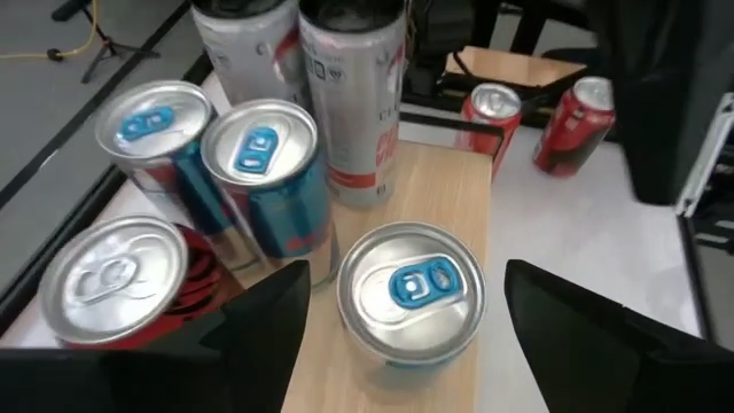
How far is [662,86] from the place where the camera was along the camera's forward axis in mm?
101

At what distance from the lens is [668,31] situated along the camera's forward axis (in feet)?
0.323

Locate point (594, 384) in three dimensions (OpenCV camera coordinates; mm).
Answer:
(42, 33, 69)

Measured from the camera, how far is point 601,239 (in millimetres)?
454

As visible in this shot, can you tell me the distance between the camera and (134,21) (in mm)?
2189

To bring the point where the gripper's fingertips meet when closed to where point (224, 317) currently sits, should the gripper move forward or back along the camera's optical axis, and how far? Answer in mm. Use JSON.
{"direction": "back", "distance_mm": 40}

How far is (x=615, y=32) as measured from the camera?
0.359ft

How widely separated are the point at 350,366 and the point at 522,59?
2.002 feet

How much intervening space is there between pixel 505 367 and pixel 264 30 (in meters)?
0.366

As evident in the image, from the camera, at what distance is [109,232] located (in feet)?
0.497

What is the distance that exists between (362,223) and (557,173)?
330mm

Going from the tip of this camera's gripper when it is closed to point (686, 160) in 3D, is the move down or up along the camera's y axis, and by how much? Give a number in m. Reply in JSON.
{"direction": "up", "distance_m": 0.033}

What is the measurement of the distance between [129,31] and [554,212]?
255.2 cm

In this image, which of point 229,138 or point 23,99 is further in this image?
point 23,99

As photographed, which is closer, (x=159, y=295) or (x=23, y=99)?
(x=159, y=295)

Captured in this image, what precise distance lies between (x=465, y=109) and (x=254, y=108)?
0.300 m

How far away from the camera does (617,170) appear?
1.678ft

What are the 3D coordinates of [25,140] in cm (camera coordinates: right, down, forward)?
(-157.0, -31.7, 167.4)

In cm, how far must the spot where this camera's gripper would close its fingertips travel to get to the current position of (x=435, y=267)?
5.5

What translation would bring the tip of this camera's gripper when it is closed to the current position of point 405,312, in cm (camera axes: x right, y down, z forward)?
(0.4, 2.4, 4.5)

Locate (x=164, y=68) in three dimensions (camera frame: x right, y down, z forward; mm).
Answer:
(-1094, -753, 1955)

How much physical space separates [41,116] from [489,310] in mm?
2248

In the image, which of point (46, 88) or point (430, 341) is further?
point (46, 88)

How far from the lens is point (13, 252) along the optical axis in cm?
136.9

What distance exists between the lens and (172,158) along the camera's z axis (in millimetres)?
166

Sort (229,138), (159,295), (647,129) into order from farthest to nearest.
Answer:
(229,138), (159,295), (647,129)

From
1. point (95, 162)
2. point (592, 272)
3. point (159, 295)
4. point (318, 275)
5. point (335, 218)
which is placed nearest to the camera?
point (159, 295)
